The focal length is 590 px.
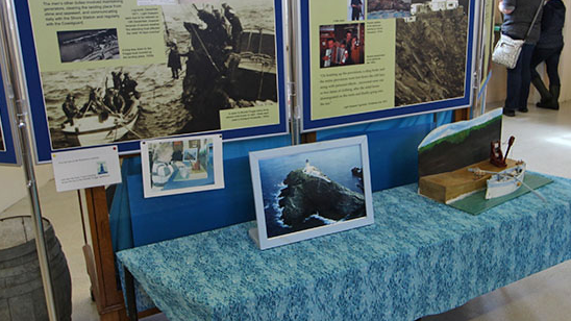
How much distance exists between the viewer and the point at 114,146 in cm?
207

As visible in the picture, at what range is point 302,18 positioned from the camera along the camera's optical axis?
223 centimetres

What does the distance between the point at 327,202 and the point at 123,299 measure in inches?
35.6

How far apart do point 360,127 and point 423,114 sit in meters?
0.34

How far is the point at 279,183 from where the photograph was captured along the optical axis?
7.05 feet

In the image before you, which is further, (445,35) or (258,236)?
(445,35)

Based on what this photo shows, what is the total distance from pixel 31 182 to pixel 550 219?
78.6 inches

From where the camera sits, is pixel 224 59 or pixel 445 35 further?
pixel 445 35

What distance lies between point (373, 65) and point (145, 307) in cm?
134

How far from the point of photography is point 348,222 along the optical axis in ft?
7.33

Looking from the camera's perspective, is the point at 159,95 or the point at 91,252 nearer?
the point at 159,95

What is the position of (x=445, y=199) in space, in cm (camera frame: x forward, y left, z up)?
(243, -67, -16)

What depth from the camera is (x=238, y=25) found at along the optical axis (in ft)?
7.04

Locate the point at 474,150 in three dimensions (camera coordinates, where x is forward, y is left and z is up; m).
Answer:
(2.66, -0.87, 0.05)

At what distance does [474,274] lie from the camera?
2.24 metres

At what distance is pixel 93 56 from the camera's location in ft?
6.57

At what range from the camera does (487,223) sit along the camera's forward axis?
2.24 m

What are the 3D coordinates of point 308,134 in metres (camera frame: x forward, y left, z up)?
(2.46, -0.10, 0.11)

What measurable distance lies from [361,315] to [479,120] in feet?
3.69

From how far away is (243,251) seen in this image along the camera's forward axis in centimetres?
210

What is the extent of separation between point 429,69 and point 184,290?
1447 millimetres
